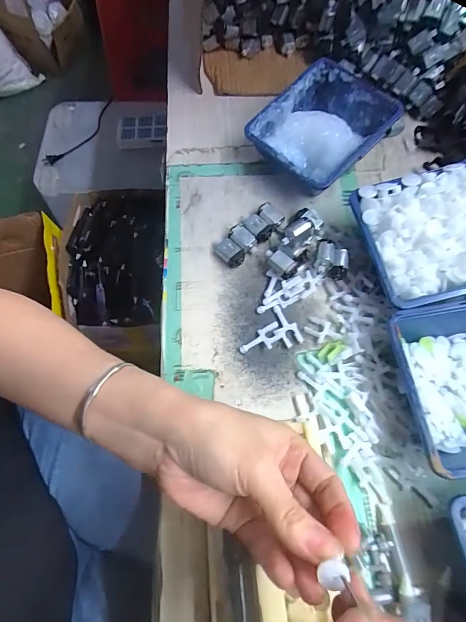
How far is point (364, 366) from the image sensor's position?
0.979ft

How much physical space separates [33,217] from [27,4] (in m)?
1.09

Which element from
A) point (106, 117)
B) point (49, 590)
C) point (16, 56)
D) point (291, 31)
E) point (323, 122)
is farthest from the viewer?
point (16, 56)

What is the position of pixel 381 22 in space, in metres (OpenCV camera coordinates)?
(0.169, -0.327, 0.394)

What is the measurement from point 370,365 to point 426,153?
0.886 feet

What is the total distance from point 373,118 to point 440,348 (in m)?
0.24

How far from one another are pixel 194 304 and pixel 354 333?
146 millimetres

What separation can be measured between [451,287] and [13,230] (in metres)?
0.79

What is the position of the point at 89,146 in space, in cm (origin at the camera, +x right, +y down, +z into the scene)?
(-37.0, -42.5, 89.5)

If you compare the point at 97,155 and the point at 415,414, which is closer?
the point at 415,414

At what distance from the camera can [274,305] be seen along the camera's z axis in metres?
0.33

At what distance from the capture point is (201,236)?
356mm

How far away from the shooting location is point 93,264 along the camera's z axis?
63.9cm

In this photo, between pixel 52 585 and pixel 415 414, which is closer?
pixel 415 414

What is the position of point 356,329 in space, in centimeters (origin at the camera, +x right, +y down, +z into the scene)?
(10.8, 1.6, 30.5)

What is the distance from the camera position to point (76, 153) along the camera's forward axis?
908mm

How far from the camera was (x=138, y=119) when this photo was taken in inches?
35.34

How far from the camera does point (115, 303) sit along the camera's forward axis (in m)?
0.64

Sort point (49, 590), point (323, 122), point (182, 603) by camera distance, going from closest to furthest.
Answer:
1. point (182, 603)
2. point (49, 590)
3. point (323, 122)

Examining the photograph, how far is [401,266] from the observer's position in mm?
292

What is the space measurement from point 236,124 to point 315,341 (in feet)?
0.91

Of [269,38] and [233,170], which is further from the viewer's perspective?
[269,38]

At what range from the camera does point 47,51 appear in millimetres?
1370
